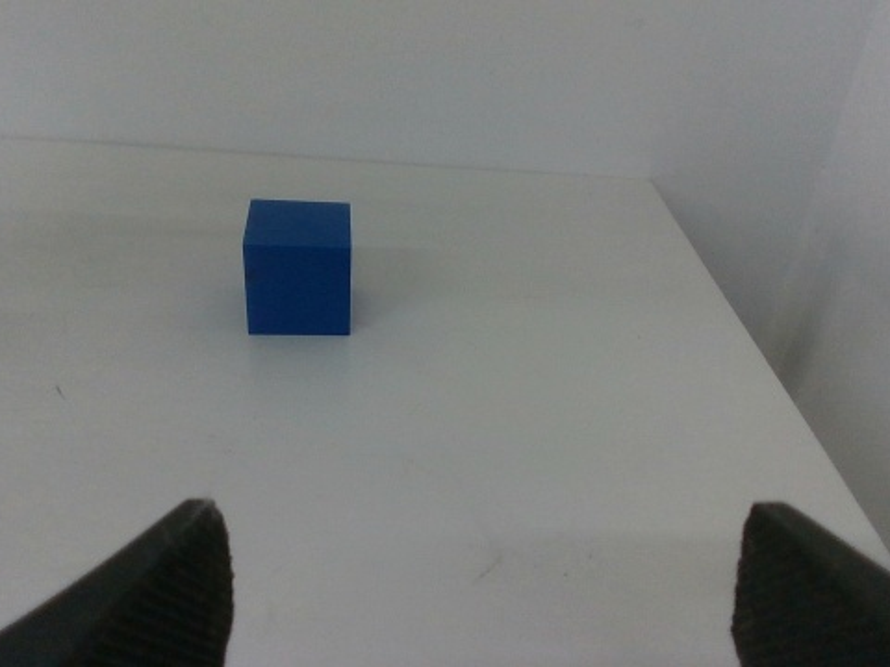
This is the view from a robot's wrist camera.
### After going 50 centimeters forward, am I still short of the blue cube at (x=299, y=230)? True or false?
False

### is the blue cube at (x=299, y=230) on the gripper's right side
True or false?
False

